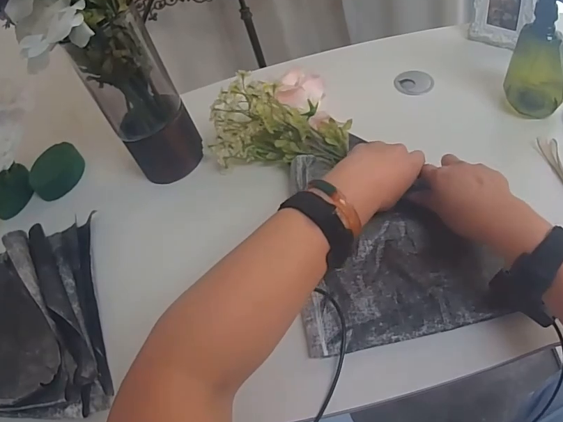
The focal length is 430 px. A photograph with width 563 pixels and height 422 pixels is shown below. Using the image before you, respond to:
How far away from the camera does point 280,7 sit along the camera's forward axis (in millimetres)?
1299

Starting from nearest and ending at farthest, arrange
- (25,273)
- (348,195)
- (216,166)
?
1. (348,195)
2. (25,273)
3. (216,166)

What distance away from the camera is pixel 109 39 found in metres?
0.406

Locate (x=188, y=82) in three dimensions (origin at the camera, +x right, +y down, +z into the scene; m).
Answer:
(-0.308, -0.421, 1.333)

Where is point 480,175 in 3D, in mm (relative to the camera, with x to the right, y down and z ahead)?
(181, -34, 361)

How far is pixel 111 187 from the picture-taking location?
2.038ft

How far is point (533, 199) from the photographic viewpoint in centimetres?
43.6

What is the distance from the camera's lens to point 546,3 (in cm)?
38.3

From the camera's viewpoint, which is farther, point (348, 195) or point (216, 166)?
point (216, 166)

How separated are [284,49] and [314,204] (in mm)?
1165

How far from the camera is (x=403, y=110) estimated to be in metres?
0.541

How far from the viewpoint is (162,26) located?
1.132 meters

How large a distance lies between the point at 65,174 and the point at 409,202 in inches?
20.37

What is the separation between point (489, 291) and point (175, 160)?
40.8cm

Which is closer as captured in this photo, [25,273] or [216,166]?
[25,273]

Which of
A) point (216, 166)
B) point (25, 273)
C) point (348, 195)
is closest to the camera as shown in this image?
point (348, 195)

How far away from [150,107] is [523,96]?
1.583 feet

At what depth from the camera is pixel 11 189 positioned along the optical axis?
616 millimetres

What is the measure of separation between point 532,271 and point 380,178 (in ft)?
0.504

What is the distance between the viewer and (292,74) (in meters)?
0.553

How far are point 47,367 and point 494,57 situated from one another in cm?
74.6

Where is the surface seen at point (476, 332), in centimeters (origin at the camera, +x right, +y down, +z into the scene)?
(18.0, 11.3, 35.7)
